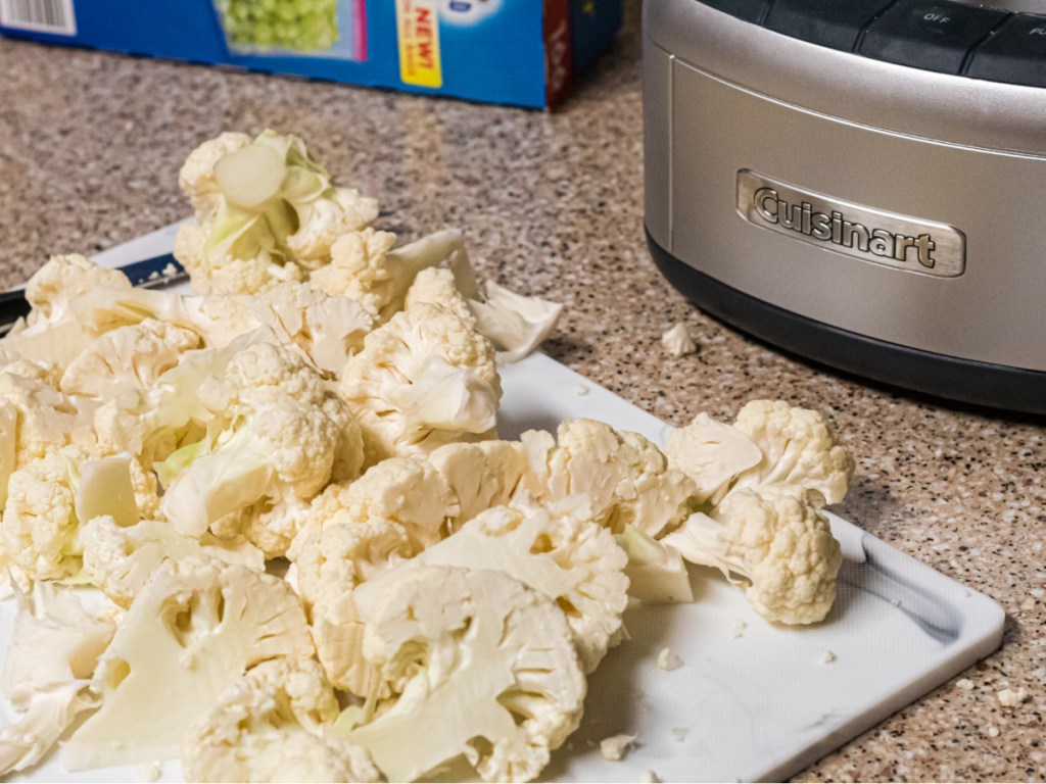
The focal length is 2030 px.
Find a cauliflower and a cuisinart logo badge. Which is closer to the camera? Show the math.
Cauliflower: at (183, 657), depth ≈ 53.2 cm
Cuisinart logo badge: at (851, 228), depth ≈ 62.1 cm
Depths: 53.2 < 62.1
Closer: cauliflower
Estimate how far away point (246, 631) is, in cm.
53.4
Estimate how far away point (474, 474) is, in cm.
56.7
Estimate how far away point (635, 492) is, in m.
0.58
